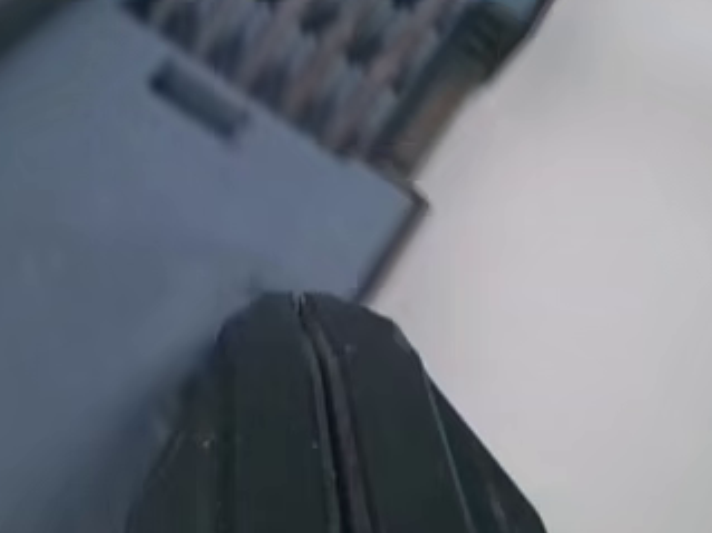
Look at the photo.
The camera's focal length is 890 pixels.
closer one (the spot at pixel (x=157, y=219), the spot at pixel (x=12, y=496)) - the spot at pixel (x=12, y=496)
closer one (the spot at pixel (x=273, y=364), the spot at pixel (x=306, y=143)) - the spot at pixel (x=273, y=364)
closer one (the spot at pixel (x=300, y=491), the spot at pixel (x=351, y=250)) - the spot at pixel (x=300, y=491)
